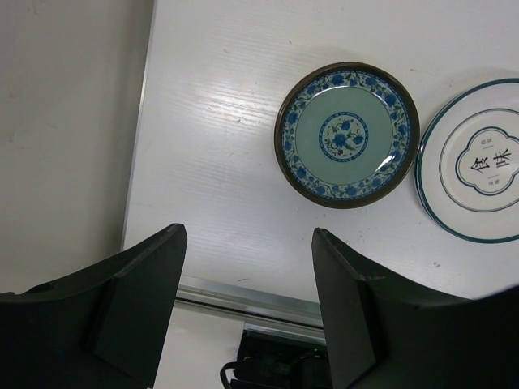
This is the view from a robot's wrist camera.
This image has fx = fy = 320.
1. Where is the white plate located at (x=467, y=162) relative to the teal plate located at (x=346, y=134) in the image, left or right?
right
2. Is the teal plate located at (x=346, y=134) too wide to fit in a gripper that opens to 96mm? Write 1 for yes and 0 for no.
1
